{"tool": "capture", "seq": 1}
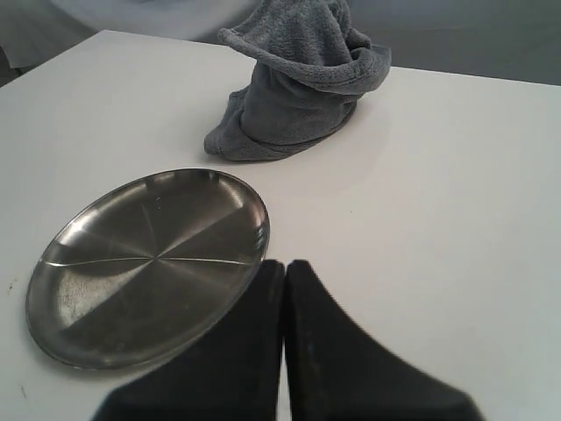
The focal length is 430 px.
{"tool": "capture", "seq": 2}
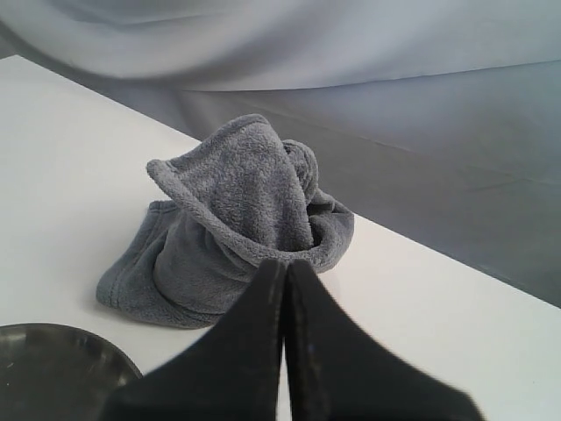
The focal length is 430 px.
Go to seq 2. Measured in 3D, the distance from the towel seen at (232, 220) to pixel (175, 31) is 901 mm.
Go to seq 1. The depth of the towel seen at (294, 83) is 498 mm.
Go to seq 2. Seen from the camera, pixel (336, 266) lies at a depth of 508 mm.
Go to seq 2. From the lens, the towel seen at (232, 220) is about 375 mm away.
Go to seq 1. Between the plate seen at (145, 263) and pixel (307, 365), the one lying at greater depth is the plate seen at (145, 263).
